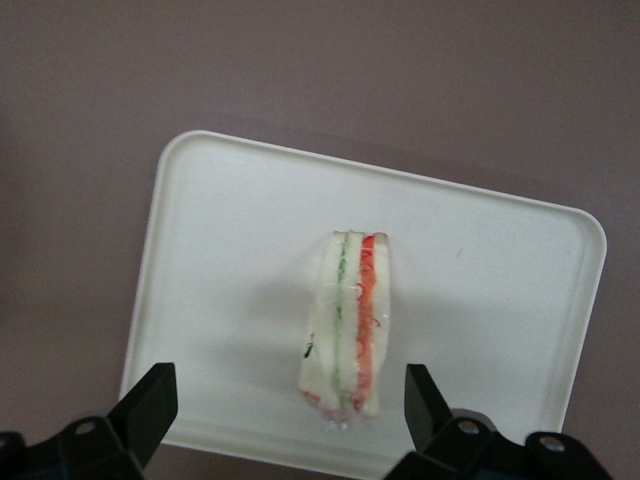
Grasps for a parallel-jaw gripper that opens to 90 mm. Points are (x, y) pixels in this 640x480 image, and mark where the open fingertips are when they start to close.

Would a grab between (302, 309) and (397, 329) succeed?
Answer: Yes

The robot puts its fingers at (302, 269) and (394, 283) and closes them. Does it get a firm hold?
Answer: No

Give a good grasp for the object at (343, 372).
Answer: [[298, 317], [399, 329]]

